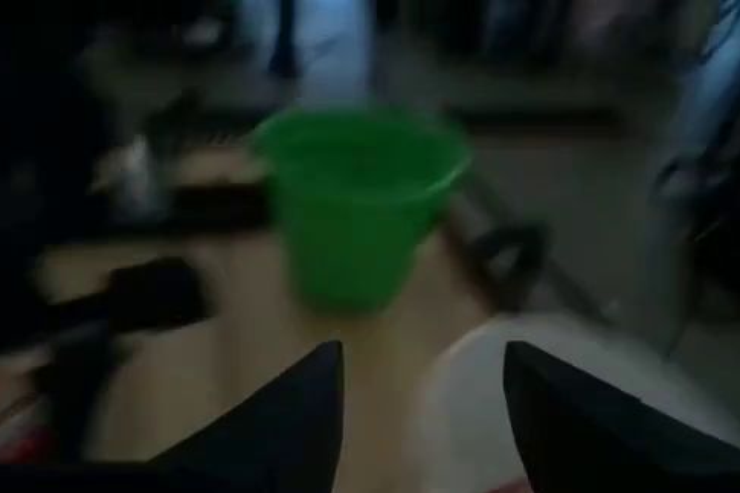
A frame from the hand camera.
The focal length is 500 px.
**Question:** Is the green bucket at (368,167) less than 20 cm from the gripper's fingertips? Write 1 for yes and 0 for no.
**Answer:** 0

